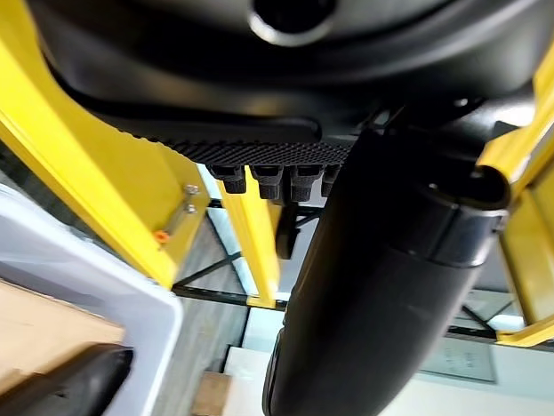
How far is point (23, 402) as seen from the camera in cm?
29.2

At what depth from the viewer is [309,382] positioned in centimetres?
7.8

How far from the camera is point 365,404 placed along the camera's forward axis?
7.6 cm

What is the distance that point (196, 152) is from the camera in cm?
8.4

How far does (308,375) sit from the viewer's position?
0.252 ft

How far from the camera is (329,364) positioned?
7.2cm

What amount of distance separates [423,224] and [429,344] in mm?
33

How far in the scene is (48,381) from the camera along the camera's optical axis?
1.087ft

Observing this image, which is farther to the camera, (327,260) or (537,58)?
(327,260)

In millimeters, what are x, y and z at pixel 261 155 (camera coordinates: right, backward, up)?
(-5, -86, 17)

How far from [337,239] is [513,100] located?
0.043 meters

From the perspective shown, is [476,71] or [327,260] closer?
[476,71]

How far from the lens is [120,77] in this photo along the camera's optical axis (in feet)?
0.178

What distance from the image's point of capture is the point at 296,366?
7.9cm

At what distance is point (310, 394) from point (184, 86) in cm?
8.9

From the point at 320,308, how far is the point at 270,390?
48 mm

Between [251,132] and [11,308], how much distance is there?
410 mm

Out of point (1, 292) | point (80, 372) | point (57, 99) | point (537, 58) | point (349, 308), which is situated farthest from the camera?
point (57, 99)

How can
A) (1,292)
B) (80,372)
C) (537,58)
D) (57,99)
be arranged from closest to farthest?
(537,58) < (1,292) < (80,372) < (57,99)

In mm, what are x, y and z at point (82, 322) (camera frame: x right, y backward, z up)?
(-280, -395, -165)

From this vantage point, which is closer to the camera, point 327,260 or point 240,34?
point 240,34

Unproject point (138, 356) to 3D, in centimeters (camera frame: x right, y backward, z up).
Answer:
(-25.4, -49.8, -27.2)

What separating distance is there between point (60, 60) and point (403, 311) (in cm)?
8.8
